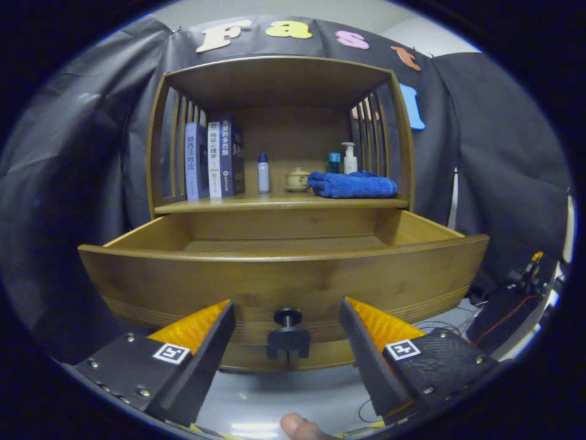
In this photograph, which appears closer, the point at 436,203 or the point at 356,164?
the point at 356,164

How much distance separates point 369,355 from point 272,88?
66.0cm

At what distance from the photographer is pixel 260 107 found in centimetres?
61.9

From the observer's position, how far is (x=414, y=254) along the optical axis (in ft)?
0.509

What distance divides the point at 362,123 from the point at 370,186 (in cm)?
33.4

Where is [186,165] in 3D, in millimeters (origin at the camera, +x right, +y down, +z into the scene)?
(-286, -173, 468)

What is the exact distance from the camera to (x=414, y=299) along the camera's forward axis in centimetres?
16.8

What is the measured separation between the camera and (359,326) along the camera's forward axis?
9.5 centimetres

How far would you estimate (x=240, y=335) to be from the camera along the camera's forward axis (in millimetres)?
158

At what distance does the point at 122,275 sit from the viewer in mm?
144

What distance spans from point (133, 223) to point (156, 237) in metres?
0.447

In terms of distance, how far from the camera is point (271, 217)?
0.483m

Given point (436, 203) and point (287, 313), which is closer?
point (287, 313)

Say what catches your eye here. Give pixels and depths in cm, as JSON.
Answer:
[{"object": "round black drawer knob", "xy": [288, 318], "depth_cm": 15.0}, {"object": "folded blue towel", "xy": [352, 184], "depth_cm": 39.6}, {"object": "brown wooden drawer", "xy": [284, 275], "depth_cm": 14.9}, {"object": "wooden cabinet countertop", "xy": [284, 203], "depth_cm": 36.4}]

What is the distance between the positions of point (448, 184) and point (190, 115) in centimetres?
119.8

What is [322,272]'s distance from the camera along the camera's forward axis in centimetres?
15.0

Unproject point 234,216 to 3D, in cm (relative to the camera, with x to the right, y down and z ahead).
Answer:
(-14.3, -1.2, 47.2)

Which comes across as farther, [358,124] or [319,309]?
[358,124]
